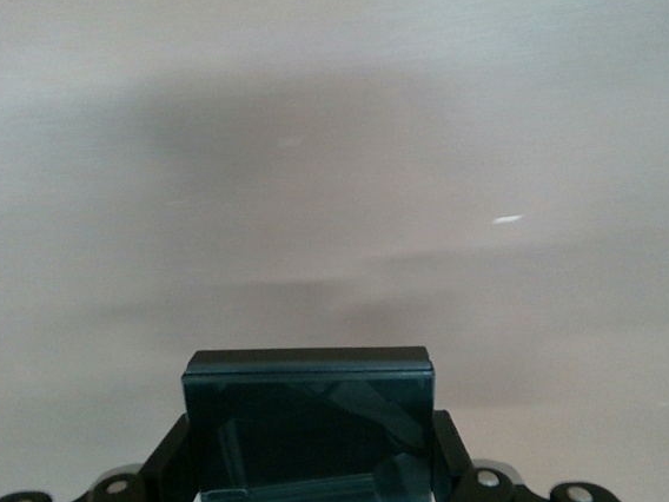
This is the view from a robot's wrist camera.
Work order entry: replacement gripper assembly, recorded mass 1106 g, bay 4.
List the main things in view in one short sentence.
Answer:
A glossy dark box-like object and black gripper parts are in front of a pale, smooth surface.
What's the depth of the point at pixel 306,428 in this frame? In inches, please.
Answer:
5.2 inches
I'd like to know the distance between the spot at 164,285 and the point at pixel 306,428. In inches, please.
Answer:
4.6 inches
dist the spot at 430,225 to the spot at 151,272? In inches, please.
Answer:
5.1 inches
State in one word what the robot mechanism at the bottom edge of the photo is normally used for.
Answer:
Gripping
distance from camera to the spot at 430,225? In inches, please.
Answer:
7.8 inches
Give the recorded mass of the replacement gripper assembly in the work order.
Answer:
1106 g
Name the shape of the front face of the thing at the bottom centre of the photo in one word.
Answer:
Rectangular
